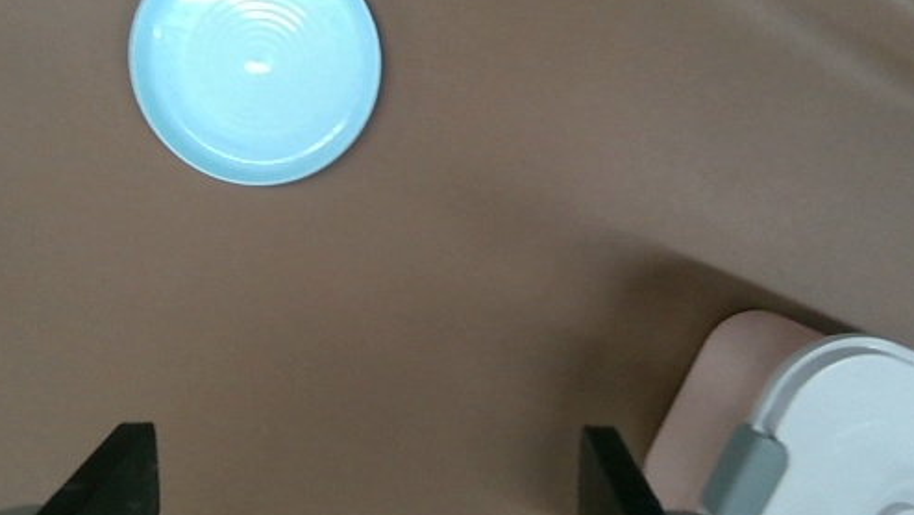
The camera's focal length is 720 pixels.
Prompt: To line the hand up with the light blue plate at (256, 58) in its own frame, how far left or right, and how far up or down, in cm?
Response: You'd move 10.9 centimeters left and 13.2 centimeters up.

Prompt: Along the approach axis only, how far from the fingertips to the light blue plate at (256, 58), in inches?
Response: That'd be 15.5 inches.

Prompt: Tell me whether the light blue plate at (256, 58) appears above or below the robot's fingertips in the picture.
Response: In the picture, the light blue plate at (256, 58) is above the robot's fingertips.

